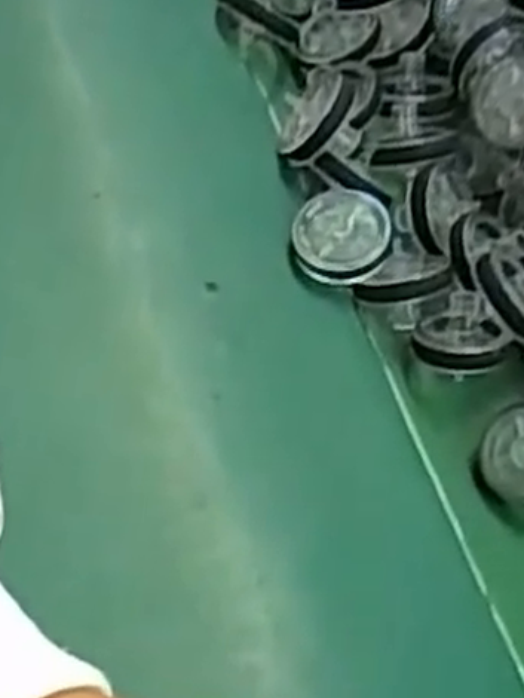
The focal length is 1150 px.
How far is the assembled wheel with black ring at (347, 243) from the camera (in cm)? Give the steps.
Endpoints: (289, 237), (393, 237)
Actual size: about 2.7 cm
Size in pixels = 393 - 289 = 104 px
Distance from the camera = focal length * actual size / size in pixels = 1150 * 2.7 / 104 = 29.9 cm
